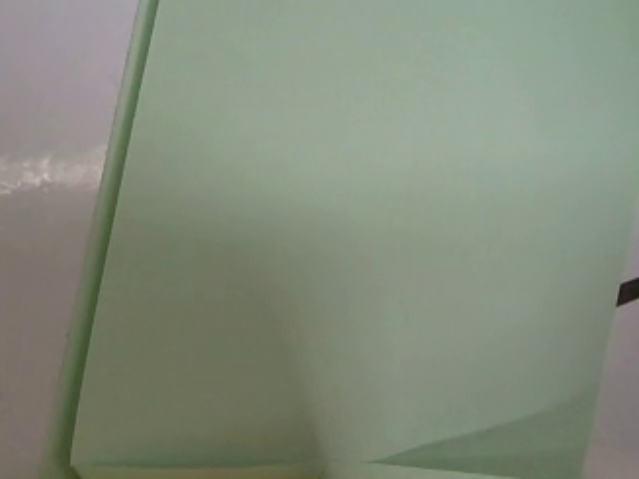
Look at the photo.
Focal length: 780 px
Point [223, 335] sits 3.3 inches from the camera.
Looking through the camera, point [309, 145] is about 3.5 inches away.
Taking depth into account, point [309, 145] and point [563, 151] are 2.0 inches apart.
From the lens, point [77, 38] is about 2.8 inches away.
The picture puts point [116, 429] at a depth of 3.1 inches.
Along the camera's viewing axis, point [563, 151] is 4.8 inches out.
